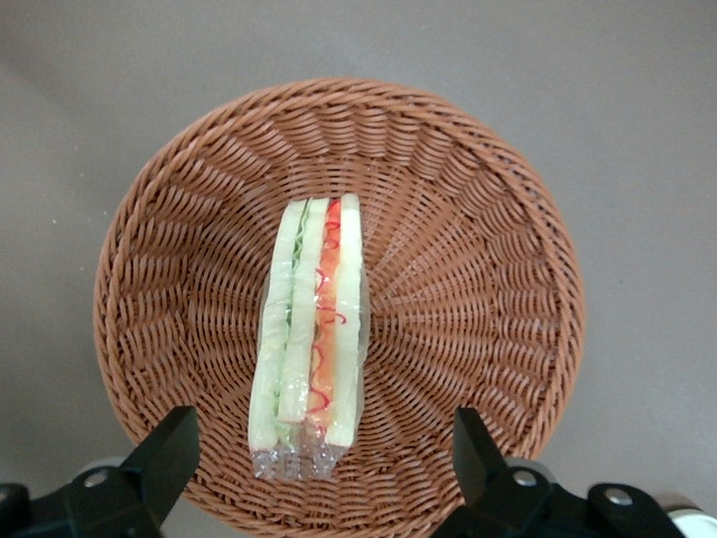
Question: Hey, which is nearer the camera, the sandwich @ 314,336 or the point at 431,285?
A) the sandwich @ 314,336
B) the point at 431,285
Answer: A)

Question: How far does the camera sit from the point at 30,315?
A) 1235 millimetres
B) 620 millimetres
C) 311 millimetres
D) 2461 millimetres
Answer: C)

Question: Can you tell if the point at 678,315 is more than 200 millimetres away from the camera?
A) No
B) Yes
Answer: B)

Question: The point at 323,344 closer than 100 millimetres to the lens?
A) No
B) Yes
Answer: A)

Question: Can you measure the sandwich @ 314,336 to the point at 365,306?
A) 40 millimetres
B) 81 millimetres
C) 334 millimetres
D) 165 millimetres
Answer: A)

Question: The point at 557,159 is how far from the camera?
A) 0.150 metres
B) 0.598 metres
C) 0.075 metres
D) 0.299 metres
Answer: D)

